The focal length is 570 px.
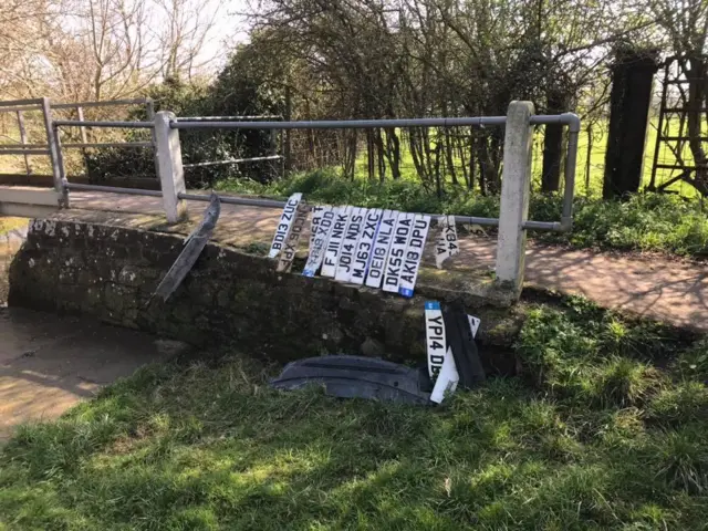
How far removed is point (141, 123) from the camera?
513cm

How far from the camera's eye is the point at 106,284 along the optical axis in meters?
5.51

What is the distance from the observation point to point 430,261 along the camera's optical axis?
4180 millimetres

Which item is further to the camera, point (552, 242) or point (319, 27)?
point (319, 27)

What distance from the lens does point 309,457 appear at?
3.00 meters

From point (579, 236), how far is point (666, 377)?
7.27ft

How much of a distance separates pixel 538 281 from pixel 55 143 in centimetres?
520

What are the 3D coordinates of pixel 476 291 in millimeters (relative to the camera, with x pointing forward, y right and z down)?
(3570, 770, 164)

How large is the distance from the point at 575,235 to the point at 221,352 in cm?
323

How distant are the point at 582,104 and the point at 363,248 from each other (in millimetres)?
4141

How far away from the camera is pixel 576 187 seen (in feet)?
23.6

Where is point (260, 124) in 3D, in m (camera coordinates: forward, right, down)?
(4.22, -0.70, -1.05)

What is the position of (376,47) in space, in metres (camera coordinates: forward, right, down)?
(7.51, 0.30, -2.89)

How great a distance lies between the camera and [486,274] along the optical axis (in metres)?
3.84

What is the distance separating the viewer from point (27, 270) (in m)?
6.16

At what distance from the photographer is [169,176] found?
199 inches

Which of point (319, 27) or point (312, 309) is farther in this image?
point (319, 27)

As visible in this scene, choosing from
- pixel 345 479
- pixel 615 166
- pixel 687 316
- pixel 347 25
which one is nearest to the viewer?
pixel 345 479

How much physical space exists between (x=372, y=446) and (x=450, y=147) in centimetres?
492

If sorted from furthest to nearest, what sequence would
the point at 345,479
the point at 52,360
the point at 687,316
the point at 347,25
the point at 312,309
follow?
the point at 347,25 → the point at 52,360 → the point at 312,309 → the point at 687,316 → the point at 345,479

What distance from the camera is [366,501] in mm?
2629

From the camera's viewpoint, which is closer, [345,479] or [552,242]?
[345,479]

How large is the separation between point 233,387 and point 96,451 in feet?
3.08
